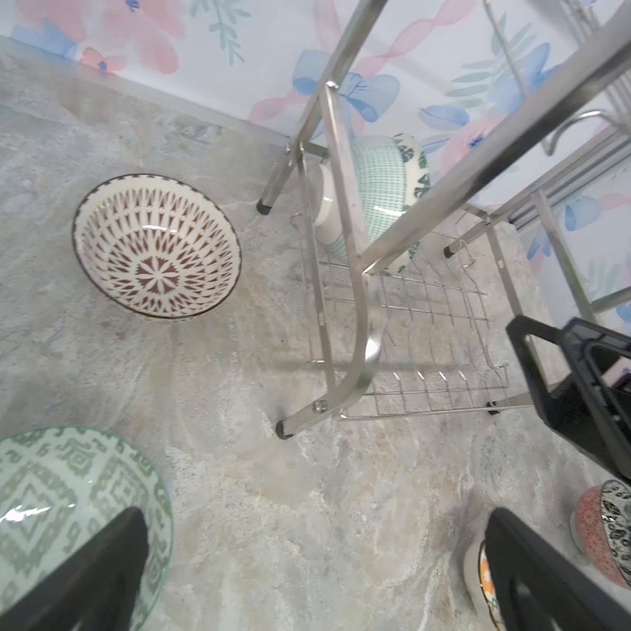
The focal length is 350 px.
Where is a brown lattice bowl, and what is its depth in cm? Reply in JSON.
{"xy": [154, 240], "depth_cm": 30.1}
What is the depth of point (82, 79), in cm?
34.4
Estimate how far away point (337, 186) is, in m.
0.25
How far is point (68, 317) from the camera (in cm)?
26.3
